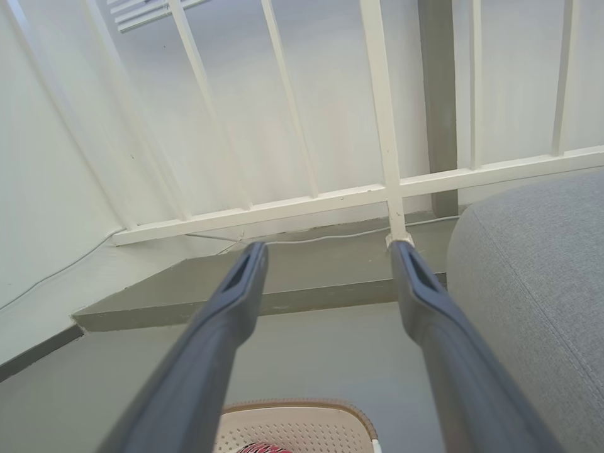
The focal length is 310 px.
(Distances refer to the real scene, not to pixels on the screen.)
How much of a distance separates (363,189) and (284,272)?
32.2cm

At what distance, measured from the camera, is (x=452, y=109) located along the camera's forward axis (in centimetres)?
84.3

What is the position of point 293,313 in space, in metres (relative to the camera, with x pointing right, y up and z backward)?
(-0.022, -0.233, -0.833)

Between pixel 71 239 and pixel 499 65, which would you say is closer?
pixel 499 65

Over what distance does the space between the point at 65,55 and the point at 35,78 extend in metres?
0.095

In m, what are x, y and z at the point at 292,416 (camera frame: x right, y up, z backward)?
(-0.013, -0.284, -0.458)

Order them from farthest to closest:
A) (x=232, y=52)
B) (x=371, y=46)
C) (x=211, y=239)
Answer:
(x=211, y=239), (x=232, y=52), (x=371, y=46)

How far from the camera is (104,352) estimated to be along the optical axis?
0.898 m

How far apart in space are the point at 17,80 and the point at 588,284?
3.794 feet

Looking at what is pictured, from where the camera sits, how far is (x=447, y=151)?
900 mm

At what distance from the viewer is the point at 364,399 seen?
574mm

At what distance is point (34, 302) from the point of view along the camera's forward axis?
905mm

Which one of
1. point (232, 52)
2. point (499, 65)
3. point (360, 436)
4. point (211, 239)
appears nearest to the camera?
point (360, 436)

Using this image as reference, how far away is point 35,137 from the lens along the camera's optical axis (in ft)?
2.642

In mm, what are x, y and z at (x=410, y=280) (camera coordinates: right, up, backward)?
(31, -16, -88)

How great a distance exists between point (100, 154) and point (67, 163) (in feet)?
0.284

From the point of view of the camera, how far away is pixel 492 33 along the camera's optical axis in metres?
0.733

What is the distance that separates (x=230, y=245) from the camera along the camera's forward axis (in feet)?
3.694

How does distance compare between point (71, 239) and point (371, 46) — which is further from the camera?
point (71, 239)

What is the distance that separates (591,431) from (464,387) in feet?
0.801

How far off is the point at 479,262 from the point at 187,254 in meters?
0.971

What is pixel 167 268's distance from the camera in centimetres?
109.1

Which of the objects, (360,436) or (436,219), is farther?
(436,219)
